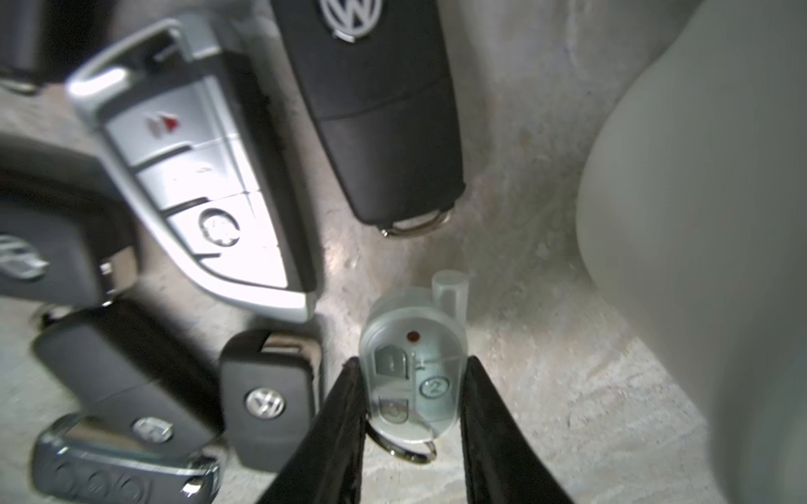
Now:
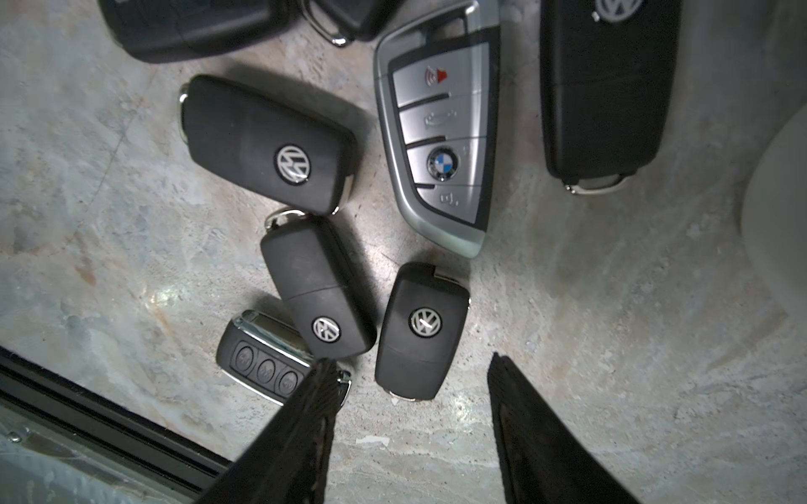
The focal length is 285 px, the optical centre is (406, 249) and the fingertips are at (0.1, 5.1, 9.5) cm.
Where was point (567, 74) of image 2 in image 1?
[326, 107]
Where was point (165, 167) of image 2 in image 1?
out of view
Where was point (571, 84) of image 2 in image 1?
[336, 118]
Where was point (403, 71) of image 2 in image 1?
[118, 122]
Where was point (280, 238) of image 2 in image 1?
[51, 340]
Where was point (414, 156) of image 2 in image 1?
[179, 223]
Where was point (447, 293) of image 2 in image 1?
[281, 366]
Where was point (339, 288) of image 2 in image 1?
[151, 384]
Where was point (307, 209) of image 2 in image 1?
[71, 303]
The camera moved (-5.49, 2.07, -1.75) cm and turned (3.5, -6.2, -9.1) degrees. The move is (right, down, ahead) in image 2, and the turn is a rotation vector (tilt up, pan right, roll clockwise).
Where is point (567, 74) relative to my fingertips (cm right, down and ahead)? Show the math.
In image 1: (326, 107)
Lens distortion: small
Corrected for the turn = (326, 107) rotated by (-3.5, 6.2, 9.1) degrees = (381, 123)
Shift in x = 381 - 567 = -186 px
Pixels from centre = 381 - 406 = -25 px
Depth = (focal length * move right - pixels from centre * move ahead) / shift = (285 * (-5.49) - (-25) * (-1.75)) / (-186) = (-1564.65 - 43.75) / (-186) = -1608.4 / (-186) = 8.6 cm
Right of the camera ~ 4.8 cm
Down from the camera ~ -5.0 cm
From the fingertips = (right, down, depth) - fingertips = (4.8, -5.0, 8.6) - (0.1, 5.1, 9.5) = (4.7, -10.1, -0.9) cm
Would the fingertips close on that exact spot? no
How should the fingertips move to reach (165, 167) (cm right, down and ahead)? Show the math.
In image 1: out of view, so can't triangulate
Depth by eye ~ 13.1 cm
Right of the camera ~ -11.2 cm
Down from the camera ~ -3.5 cm
From the fingertips = (right, down, depth) - fingertips = (-11.2, -3.5, 13.1) - (0.1, 5.1, 9.5) = (-11.3, -8.6, 3.6) cm
Would the fingertips close on that exact spot? no
